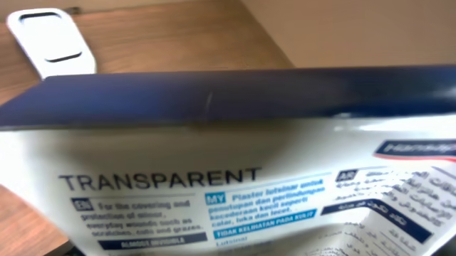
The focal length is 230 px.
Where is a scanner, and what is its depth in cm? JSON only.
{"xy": [50, 38], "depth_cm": 39.3}
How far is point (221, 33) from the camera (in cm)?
78.4
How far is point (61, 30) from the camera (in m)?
0.408
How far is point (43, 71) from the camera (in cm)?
38.2
